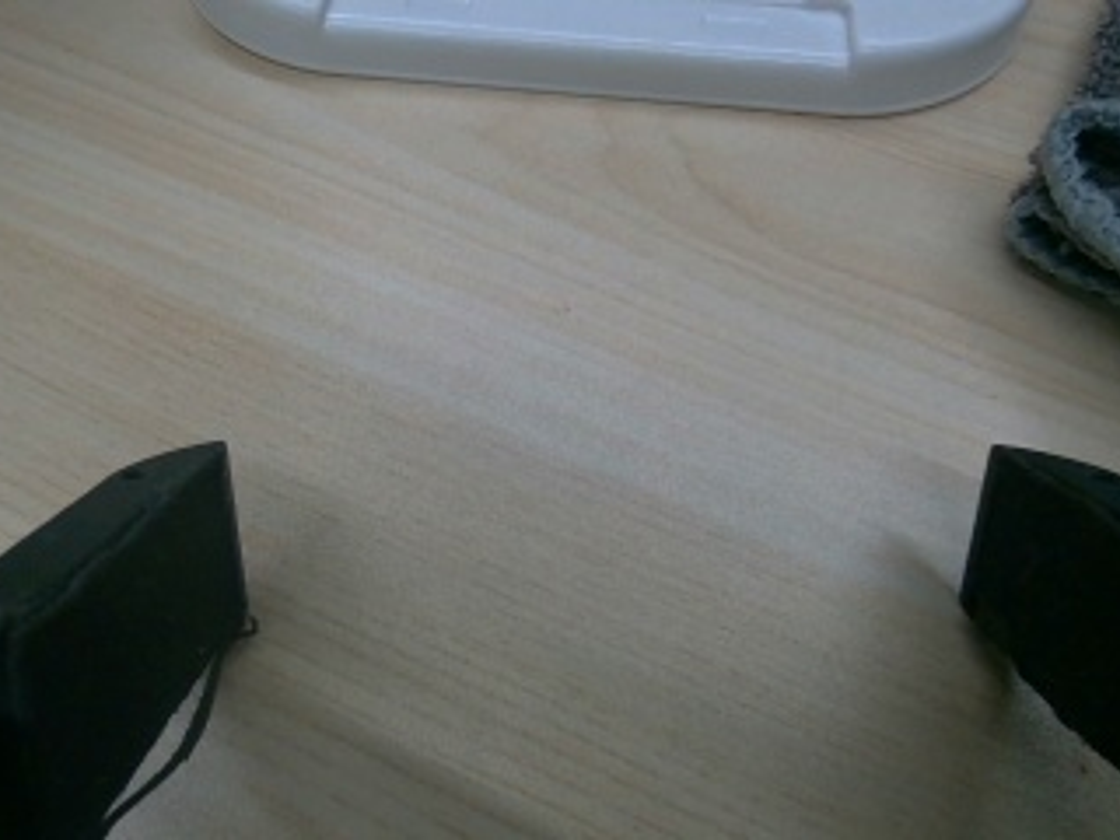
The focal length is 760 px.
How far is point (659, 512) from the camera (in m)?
0.103
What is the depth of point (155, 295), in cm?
12.0
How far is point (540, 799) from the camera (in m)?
0.087
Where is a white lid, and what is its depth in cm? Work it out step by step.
Pixel: (831, 57)
Opposite edges: (271, 57), (1006, 57)
Span in the image = 1006 - 271 = 735 px
True span ≈ 13.5 cm
Depth = focal length * true span / span in the image = 760 * 13.5 / 735 = 14.0 cm
